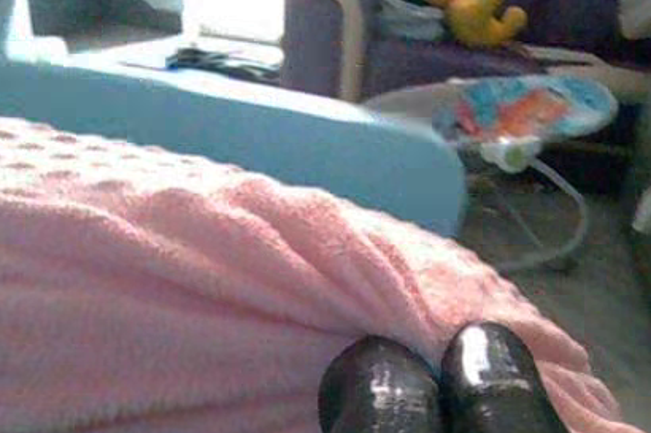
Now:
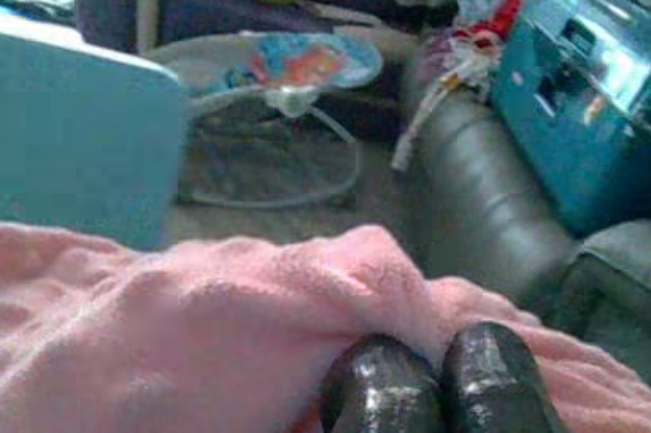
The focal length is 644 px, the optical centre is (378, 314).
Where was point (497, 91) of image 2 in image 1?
out of view
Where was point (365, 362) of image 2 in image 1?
moved
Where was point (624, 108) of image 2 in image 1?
out of view
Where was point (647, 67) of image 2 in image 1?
out of view
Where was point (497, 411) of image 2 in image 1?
on the gripper
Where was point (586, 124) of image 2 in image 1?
out of view
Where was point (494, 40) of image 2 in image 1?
out of view
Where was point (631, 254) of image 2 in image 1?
out of view
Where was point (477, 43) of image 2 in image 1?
out of view
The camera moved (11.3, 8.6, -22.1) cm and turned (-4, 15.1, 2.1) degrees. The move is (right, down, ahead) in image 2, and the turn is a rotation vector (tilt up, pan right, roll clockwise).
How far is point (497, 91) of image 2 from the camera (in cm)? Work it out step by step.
In image 1: out of view, so can't triangulate
Depth ≈ 127.4 cm
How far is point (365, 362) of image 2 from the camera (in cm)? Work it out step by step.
In image 1: it moved, so can't triangulate
Depth ≈ 8.6 cm
